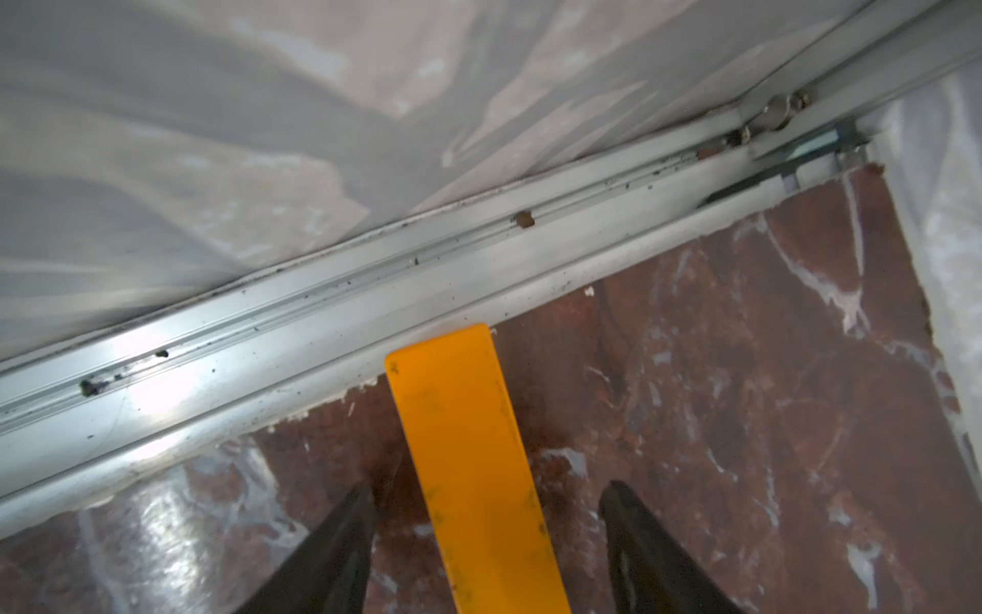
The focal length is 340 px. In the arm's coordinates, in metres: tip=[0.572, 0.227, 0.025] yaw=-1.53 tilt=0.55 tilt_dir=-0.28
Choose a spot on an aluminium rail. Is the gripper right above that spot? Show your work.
Aluminium rail: at (318, 313)
Spot straight below the gripper: (489, 499)
Offset right in the image ≈ -0.060 m
Offset up in the image ≈ 0.049 m
Image right, in the arm's axes = (cos(yaw), sin(yaw)) = (cos(-1.53), sin(-1.53)) = (0.041, -0.999)
Image up, in the arm's axes = (-sin(yaw), cos(yaw)) = (0.999, 0.041)
Move = offset right × image right + offset up × image up = -0.060 × (0.041, -0.999) + 0.049 × (0.999, 0.041) = (0.046, 0.062) m
Target = tip + move = (0.572, 0.227) + (0.046, 0.062) = (0.618, 0.289) m
Distance to move = √(0.046² + 0.062²) = 0.077 m
Lined up (within 0.02 m)? 0.077 ≥ 0.02, so no
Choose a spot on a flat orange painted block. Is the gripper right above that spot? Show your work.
Flat orange painted block: at (451, 393)
Spot straight below the gripper: (489, 499)
Offset right in the image ≈ -0.011 m
Offset up in the image ≈ 0.028 m
Image right, in the arm's axes = (cos(yaw), sin(yaw)) = (cos(-1.53), sin(-1.53)) = (0.041, -0.999)
Image up, in the arm's axes = (-sin(yaw), cos(yaw)) = (0.999, 0.041)
Move = offset right × image right + offset up × image up = -0.011 × (0.041, -0.999) + 0.028 × (0.999, 0.041) = (0.028, 0.012) m
Target = tip + move = (0.572, 0.227) + (0.028, 0.012) = (0.600, 0.239) m
Distance to move = √(0.028² + 0.012²) = 0.030 m
Lined up (within 0.02 m)? 0.030 ≥ 0.02, so no
